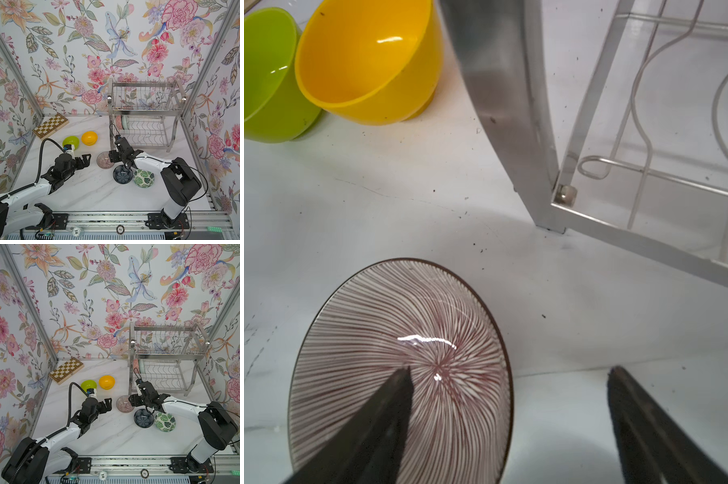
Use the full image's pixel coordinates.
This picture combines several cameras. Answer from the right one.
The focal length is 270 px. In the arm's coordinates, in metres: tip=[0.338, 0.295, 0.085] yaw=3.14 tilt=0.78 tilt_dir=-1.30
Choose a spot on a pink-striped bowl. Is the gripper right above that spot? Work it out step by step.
Pink-striped bowl: pixel (401, 356)
Spot straight below the gripper: (536, 353)
Offset right in the picture ≈ -0.083 m
Offset up in the picture ≈ -0.002 m
Picture right, in the arm's axes = (cos(yaw), sin(yaw)) = (cos(3.14), sin(3.14)) = (-1.000, 0.002)
Picture up, in the arm's axes = (-sin(yaw), cos(yaw)) = (-0.002, -1.000)
Move = offset right * picture right + offset up * picture up = -0.083 * (-1.000, 0.002) + (-0.002) * (-0.002, -1.000) = (0.083, 0.002) m
Target = tip + move = (0.338, 0.295) + (0.083, 0.002) = (0.421, 0.297) m
Length of the move = sqrt(0.083^2 + 0.002^2) = 0.083 m
Lined up (within 0.02 m)? 0.083 >= 0.02, so no
